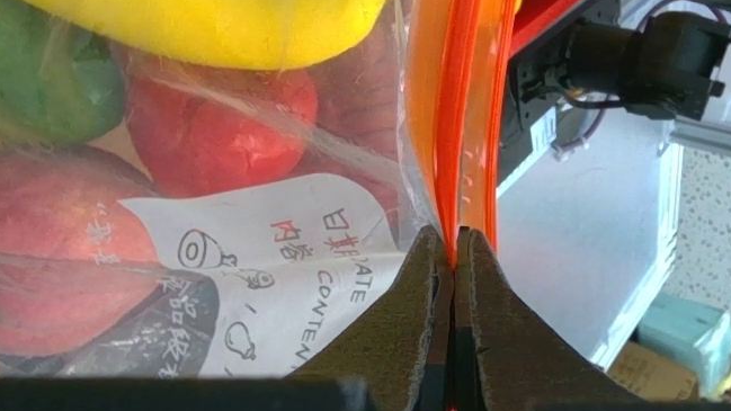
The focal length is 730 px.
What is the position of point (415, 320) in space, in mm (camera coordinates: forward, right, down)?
(95, 7, 15)

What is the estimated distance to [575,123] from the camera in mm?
725

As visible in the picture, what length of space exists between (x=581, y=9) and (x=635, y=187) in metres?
0.34

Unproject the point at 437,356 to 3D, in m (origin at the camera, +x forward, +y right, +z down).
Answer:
(0.087, 0.009, 0.018)

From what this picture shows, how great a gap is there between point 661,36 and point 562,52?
0.321 ft

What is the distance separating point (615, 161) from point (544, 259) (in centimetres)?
17.0

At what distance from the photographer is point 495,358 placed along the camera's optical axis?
0.08m

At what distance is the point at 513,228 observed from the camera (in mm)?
691

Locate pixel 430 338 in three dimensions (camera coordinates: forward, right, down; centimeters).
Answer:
(9.0, 0.8, 1.6)

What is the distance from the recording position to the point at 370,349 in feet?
0.28

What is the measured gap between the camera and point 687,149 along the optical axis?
1.06m

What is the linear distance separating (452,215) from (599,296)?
85.2cm

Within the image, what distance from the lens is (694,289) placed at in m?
2.78

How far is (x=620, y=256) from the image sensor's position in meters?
0.95

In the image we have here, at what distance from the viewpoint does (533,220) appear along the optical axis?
71.8 cm

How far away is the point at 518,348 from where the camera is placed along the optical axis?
84 mm
